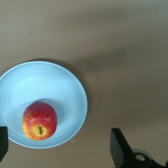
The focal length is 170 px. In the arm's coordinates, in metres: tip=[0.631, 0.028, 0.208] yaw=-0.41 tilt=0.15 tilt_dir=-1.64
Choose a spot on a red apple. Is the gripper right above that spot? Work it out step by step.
Red apple: at (39, 121)
Spot straight below the gripper: (60, 80)
Error right in the picture ≈ -0.041 m
Error up in the picture ≈ -0.062 m
Picture right, in the arm's axes = (cos(yaw), sin(yaw)) = (cos(-0.41), sin(-0.41)) = (0.917, -0.399)
Picture up, in the arm's axes = (-sin(yaw), cos(yaw)) = (0.399, 0.917)
Move = error right * picture right + error up * picture up = -0.041 * (0.917, -0.399) + (-0.062) * (0.399, 0.917) = (-0.062, -0.040) m
Target = tip + move = (0.631, 0.028) + (-0.062, -0.040) = (0.569, -0.012) m
Distance to move = sqrt((-0.062)^2 + (-0.040)^2) = 0.074 m
Lined up (within 0.02 m)? 0.074 >= 0.02, so no
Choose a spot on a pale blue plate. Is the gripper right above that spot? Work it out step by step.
Pale blue plate: at (15, 92)
Spot straight below the gripper: (60, 80)
Error right in the picture ≈ -0.097 m
Error up in the picture ≈ -0.026 m
Picture right, in the arm's axes = (cos(yaw), sin(yaw)) = (cos(-0.41), sin(-0.41)) = (0.917, -0.399)
Picture up, in the arm's axes = (-sin(yaw), cos(yaw)) = (0.399, 0.917)
Move = error right * picture right + error up * picture up = -0.097 * (0.917, -0.399) + (-0.026) * (0.399, 0.917) = (-0.099, 0.015) m
Target = tip + move = (0.631, 0.028) + (-0.099, 0.015) = (0.532, 0.043) m
Distance to move = sqrt((-0.099)^2 + 0.015^2) = 0.100 m
Lined up (within 0.02 m)? 0.100 >= 0.02, so no
